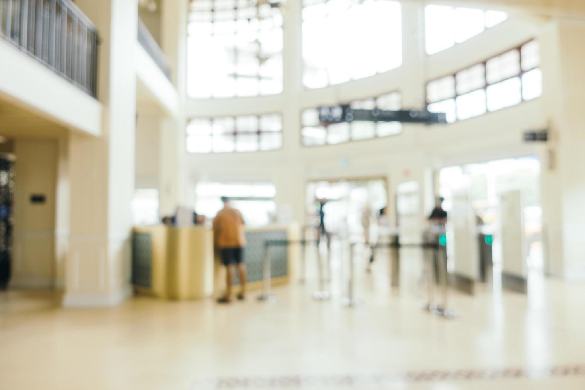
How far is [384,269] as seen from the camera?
32.6ft

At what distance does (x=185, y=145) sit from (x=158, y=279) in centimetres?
940

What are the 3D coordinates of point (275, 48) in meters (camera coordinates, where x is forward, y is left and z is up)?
(15.80, 0.63, 5.63)

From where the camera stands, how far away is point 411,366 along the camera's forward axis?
3.51 meters

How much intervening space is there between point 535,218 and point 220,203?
33.5ft

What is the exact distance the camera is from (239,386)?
10.3 ft

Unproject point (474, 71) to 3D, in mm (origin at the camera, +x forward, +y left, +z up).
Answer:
(10945, -4850, 3295)

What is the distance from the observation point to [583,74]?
27.7 ft

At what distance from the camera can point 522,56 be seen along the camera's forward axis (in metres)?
9.64

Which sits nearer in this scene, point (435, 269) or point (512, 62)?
point (435, 269)

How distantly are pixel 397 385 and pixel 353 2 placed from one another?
14030 millimetres

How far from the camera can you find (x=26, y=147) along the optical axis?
825 centimetres

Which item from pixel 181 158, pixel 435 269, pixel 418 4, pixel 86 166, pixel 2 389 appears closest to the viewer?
pixel 2 389

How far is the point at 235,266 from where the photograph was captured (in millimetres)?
6973

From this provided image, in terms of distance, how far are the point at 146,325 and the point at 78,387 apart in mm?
1933

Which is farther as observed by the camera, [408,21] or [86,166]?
[408,21]

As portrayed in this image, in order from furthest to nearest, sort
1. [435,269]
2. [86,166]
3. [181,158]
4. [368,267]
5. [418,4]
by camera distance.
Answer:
[181,158] → [418,4] → [368,267] → [435,269] → [86,166]

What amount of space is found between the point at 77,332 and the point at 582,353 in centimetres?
526

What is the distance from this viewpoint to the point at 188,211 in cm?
676

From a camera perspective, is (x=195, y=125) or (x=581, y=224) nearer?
(x=581, y=224)

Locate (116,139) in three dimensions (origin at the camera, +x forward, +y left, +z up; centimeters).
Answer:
(682, 291, 93)

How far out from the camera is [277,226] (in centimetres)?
805

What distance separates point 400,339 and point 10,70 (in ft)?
16.5
